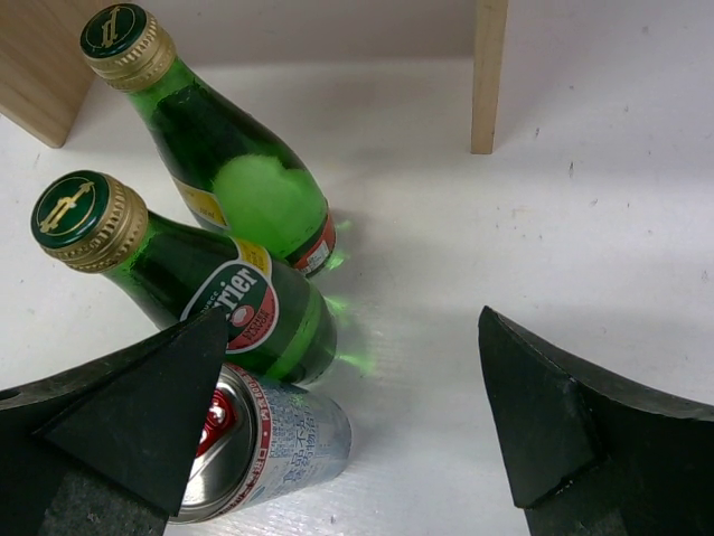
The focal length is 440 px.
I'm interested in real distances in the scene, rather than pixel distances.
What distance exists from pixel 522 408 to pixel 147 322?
11.43 inches

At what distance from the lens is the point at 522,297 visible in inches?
10.67

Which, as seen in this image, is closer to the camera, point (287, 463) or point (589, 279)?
point (287, 463)

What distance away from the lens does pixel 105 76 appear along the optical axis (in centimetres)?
15.3

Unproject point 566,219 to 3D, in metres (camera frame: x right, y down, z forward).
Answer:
(0.136, -0.031, 0.282)

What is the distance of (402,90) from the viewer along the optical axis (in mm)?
349

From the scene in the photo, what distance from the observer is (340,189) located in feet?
1.08

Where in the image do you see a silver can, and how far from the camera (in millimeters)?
(273, 442), 153 millimeters

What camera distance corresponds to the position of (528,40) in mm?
340

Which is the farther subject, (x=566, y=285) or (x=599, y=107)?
(x=599, y=107)

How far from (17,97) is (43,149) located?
57mm

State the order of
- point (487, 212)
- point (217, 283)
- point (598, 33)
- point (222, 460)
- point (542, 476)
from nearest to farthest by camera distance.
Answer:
point (542, 476) < point (222, 460) < point (217, 283) < point (487, 212) < point (598, 33)

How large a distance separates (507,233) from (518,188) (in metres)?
0.04

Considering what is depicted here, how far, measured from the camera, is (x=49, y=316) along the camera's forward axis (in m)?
0.34

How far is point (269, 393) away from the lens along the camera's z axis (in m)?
0.16

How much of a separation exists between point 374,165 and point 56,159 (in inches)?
11.83

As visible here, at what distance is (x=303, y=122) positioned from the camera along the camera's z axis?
0.36 m

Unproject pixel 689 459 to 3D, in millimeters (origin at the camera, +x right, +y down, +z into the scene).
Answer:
(40, 23, 51)
